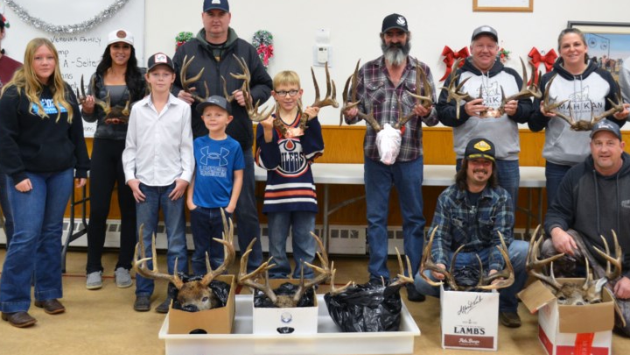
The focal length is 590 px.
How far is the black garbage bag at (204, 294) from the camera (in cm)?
370.7
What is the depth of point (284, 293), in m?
3.695
